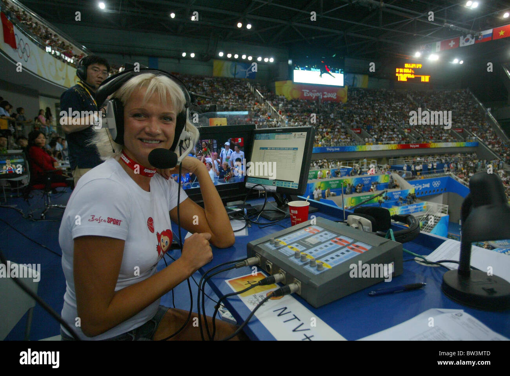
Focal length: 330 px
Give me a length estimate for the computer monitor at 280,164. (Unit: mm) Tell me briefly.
About 406 millimeters.
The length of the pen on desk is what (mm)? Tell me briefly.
Somewhere around 138 millimeters.
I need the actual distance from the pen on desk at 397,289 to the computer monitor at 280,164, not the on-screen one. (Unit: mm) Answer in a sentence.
My estimate is 783 millimeters.
